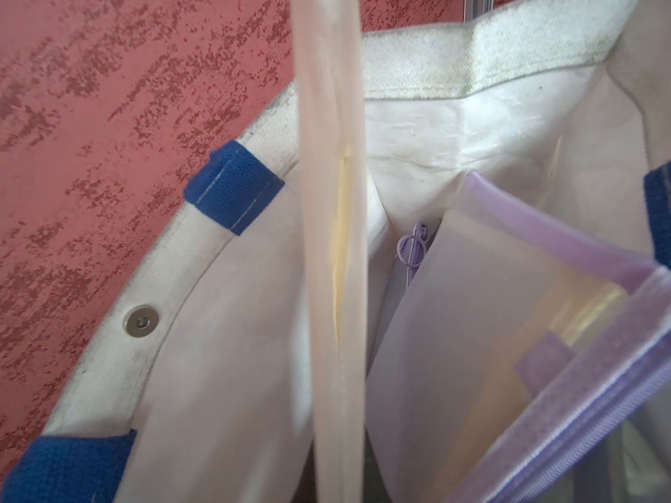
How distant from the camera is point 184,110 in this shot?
0.229m

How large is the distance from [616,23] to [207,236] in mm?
199

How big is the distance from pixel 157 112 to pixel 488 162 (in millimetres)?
237

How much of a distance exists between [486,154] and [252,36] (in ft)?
0.705

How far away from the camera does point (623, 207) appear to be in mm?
107

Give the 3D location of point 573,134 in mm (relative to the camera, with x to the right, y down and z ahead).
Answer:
(117, -54, 137)

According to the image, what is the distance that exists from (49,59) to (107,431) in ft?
0.644

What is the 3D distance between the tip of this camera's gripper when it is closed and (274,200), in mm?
109

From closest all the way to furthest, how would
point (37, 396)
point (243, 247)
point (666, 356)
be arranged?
1. point (666, 356)
2. point (243, 247)
3. point (37, 396)

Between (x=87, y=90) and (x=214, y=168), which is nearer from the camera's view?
(x=214, y=168)

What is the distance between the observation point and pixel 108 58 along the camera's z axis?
18.5 cm

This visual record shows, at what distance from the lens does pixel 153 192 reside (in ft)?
0.784

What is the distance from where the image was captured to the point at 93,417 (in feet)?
0.407

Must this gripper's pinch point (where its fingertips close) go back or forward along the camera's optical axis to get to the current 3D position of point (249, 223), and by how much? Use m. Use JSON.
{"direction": "forward", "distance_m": 0.067}

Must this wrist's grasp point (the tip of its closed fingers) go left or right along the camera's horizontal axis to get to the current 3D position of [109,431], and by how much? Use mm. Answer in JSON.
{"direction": "left", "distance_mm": 102}

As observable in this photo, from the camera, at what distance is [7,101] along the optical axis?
16.3 centimetres

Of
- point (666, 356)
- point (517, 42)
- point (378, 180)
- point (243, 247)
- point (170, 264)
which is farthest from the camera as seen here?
point (378, 180)

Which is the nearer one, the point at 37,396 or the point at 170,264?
the point at 170,264

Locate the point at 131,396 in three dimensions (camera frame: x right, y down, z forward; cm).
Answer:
(-9.7, 6.5, 13.6)

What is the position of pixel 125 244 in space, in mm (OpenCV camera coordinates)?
(-177, -6, 241)

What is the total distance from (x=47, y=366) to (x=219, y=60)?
279 mm

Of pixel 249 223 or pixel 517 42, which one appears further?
pixel 249 223

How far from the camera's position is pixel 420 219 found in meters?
0.224

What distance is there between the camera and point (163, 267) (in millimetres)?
144

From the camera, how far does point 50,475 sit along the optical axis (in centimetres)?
11.0

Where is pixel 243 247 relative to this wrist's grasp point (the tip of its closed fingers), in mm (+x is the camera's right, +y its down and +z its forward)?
(-56, -52, 71)
